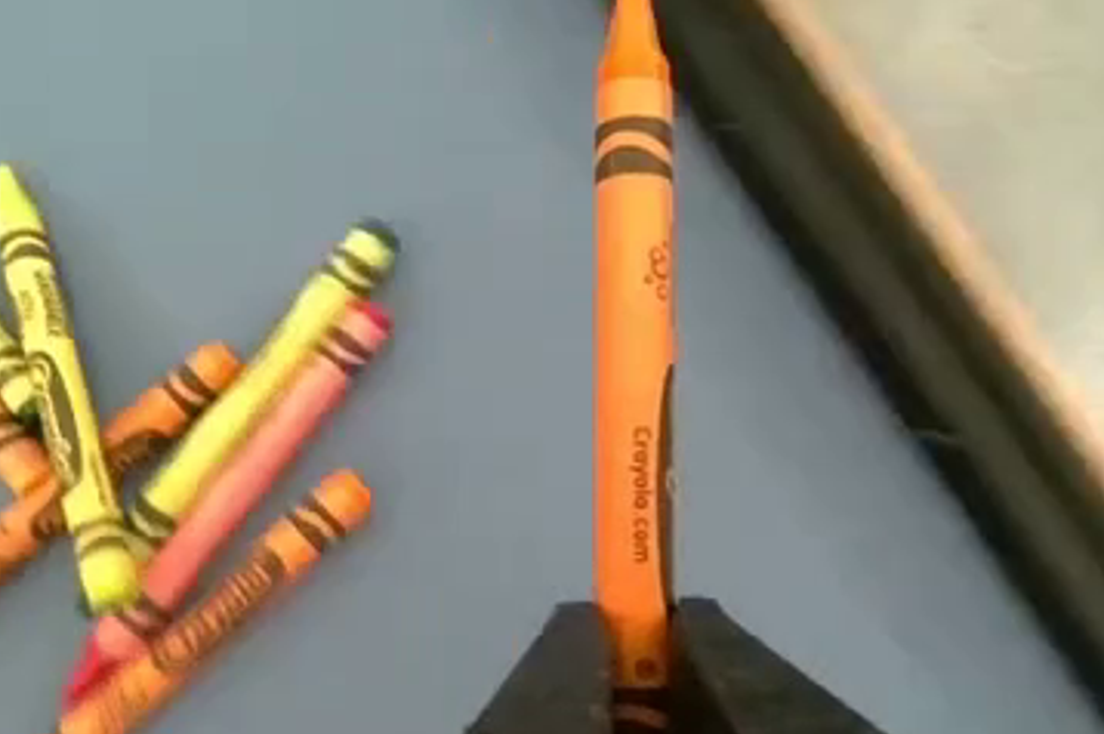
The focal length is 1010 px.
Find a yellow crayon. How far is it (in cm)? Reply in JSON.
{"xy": [106, 562], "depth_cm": 17.2}
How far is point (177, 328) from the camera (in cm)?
19.6
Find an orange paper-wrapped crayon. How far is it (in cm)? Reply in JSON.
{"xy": [636, 94], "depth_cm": 10.7}
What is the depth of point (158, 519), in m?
0.18
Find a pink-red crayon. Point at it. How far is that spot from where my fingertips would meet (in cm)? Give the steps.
Where the fingertips would meet: at (639, 669), depth ≈ 10.9 cm
Pink-red crayon: at (127, 627), depth ≈ 18.1 cm
Forward = object depth - fingertip depth = 18.1 - 10.9 = 7.2 cm
Right of the fingertips ≈ -8.5 cm
Down from the fingertips ≈ 0.5 cm
Distance = √(forward² + right² + down²) = √(7.2² + (-8.5)² + 0.5²) = 11.2 cm
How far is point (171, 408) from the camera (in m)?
0.19
